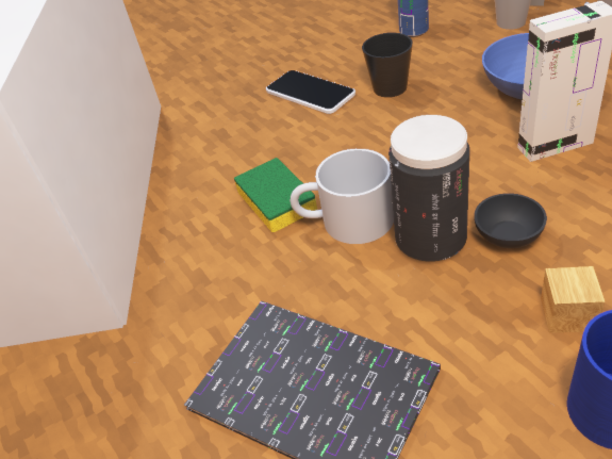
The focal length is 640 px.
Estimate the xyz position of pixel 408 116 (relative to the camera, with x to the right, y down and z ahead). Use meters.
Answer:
(0.155, -0.170, 0.970)

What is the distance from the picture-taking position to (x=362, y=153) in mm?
800

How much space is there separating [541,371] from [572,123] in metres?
0.361

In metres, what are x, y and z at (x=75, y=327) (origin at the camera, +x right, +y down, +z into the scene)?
(-0.266, 0.113, 0.743)

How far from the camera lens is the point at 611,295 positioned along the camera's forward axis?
0.675 m

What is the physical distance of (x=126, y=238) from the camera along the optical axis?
805 mm

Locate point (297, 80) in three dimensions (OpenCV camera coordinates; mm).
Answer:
(-14, -249, 1080)

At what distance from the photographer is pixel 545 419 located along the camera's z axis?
58.6cm

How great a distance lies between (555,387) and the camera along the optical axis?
608 mm

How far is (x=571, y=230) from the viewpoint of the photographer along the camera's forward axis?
0.752m

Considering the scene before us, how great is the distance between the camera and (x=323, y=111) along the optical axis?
1.010m

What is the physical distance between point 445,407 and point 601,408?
142mm

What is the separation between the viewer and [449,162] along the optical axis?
2.139 feet

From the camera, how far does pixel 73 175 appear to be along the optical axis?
26.56 inches
